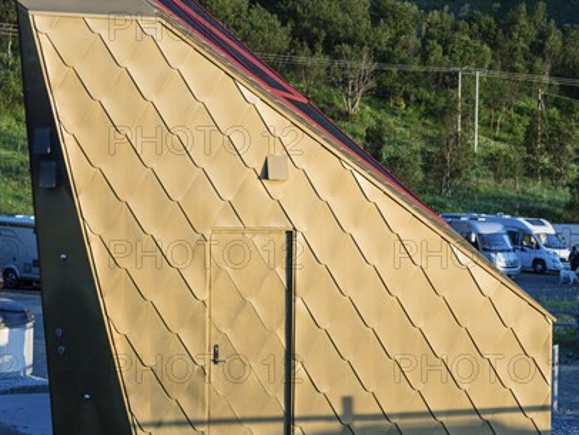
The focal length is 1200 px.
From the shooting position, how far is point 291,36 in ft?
258

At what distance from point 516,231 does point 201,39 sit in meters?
35.5

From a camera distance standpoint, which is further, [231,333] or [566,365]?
[566,365]

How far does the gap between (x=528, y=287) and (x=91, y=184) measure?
29362mm

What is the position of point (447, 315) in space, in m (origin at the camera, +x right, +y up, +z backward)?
(1.74, -1.09, -13.29)

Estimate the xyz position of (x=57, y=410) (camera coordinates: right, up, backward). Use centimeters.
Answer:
(-250, -207, -1284)

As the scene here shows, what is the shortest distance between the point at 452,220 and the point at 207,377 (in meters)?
32.4

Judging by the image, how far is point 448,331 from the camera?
43.6 feet

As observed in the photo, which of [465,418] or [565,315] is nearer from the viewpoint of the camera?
[465,418]

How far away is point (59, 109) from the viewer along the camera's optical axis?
1218 cm

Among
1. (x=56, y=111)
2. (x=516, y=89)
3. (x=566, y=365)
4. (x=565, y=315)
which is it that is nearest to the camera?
(x=56, y=111)

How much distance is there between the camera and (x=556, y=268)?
46.3m

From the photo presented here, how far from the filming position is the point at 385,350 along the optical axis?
43.1 feet

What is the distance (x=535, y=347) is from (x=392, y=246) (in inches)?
82.0

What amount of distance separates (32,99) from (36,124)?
0.27 m

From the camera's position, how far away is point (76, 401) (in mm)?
12667

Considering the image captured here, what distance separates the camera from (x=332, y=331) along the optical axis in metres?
13.0

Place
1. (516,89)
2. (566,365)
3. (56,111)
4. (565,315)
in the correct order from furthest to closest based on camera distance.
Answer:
1. (516,89)
2. (565,315)
3. (566,365)
4. (56,111)

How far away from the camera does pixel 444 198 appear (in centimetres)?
5663

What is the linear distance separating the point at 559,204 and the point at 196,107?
49442 mm

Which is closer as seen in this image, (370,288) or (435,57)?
(370,288)

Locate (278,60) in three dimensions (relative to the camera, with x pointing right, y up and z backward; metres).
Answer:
(-0.63, 9.29, -71.00)

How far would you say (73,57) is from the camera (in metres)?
12.2
